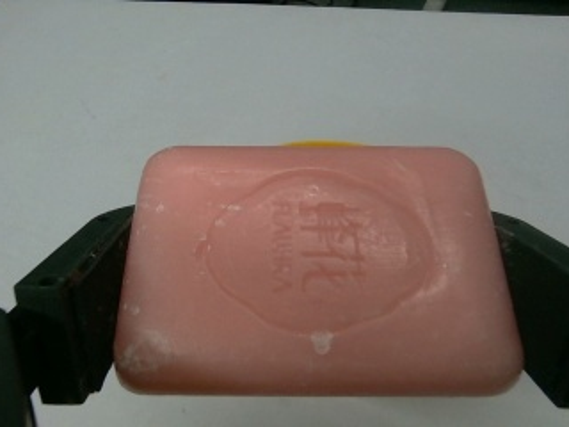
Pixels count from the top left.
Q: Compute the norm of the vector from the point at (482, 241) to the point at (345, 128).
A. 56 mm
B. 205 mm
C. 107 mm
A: B
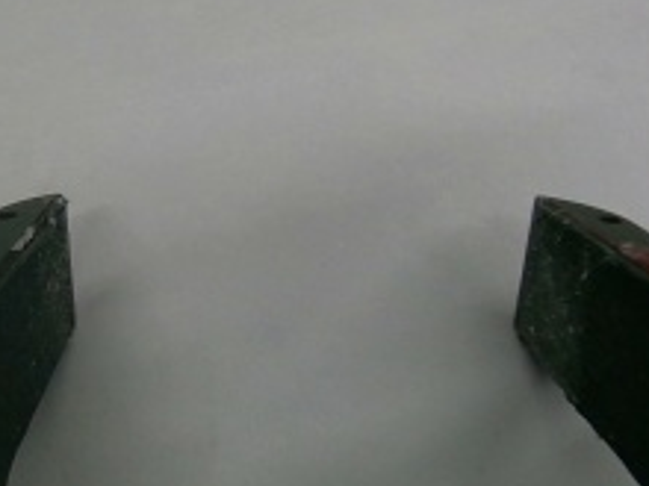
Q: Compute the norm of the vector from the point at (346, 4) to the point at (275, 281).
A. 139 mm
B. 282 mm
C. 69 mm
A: C
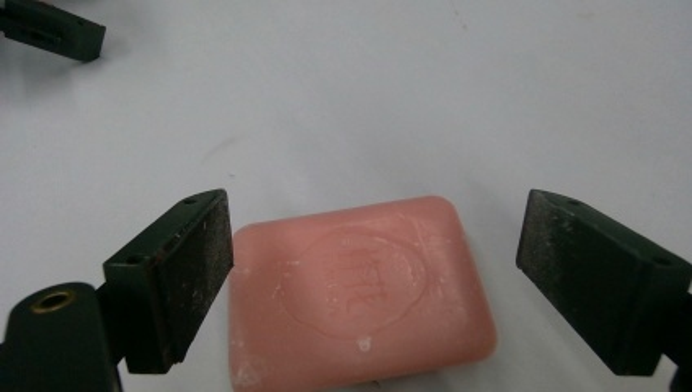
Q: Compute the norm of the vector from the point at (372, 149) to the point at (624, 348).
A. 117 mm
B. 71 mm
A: A
